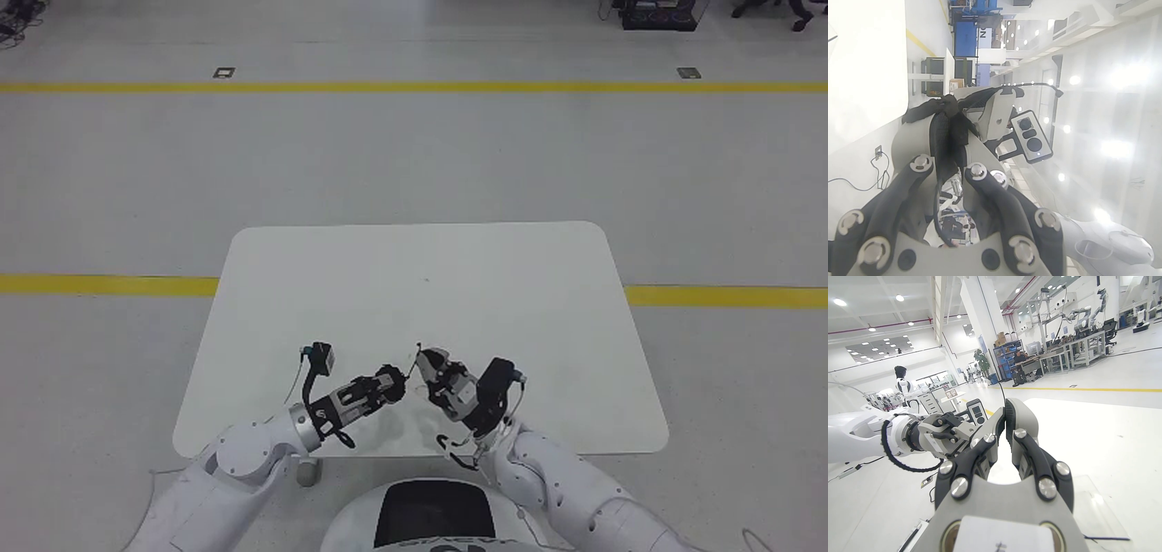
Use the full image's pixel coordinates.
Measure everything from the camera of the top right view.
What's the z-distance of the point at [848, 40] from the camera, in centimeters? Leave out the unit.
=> 26.9
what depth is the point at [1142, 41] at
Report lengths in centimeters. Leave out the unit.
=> 456.1
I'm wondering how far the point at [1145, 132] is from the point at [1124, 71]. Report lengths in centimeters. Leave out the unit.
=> 137.8
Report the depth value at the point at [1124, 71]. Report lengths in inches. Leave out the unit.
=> 190.8
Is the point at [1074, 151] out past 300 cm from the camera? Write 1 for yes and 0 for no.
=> 1
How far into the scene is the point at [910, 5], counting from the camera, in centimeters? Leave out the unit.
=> 225.3
